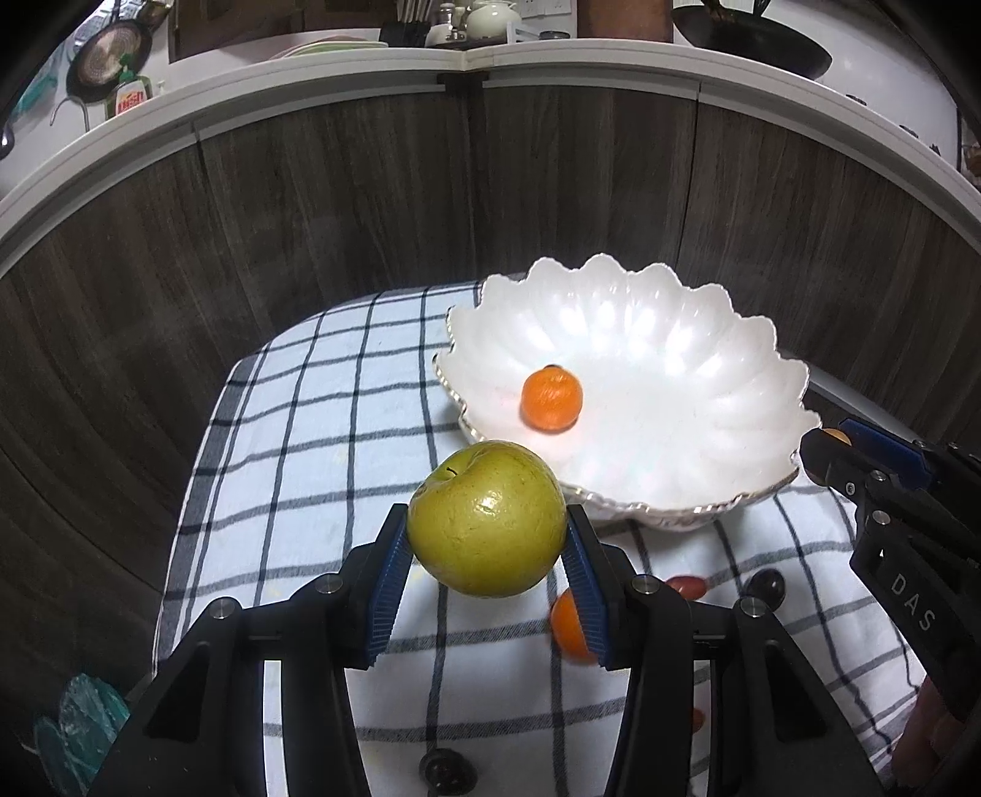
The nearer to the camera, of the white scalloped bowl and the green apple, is the green apple.
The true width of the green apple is 0.044 metres.
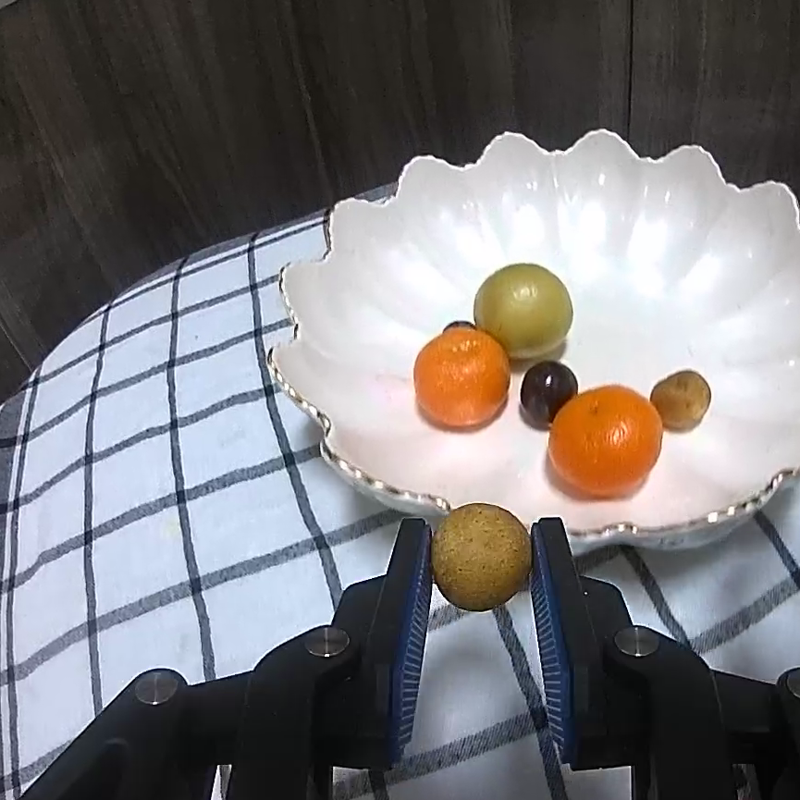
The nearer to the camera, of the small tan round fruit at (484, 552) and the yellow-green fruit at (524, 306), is the small tan round fruit.
